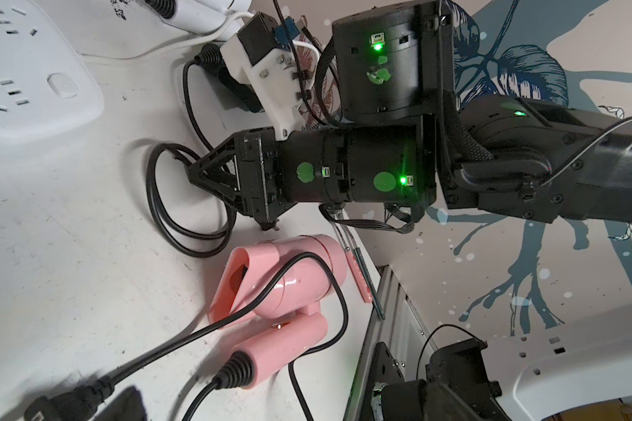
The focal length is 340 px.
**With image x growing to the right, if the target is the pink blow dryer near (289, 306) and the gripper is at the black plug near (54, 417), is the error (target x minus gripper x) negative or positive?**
positive

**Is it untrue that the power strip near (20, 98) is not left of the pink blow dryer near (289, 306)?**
yes

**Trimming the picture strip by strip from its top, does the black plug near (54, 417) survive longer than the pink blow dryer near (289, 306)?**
yes

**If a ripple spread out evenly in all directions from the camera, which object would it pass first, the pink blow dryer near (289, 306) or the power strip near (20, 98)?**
the power strip

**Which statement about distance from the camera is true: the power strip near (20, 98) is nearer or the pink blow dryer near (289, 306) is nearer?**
the power strip is nearer

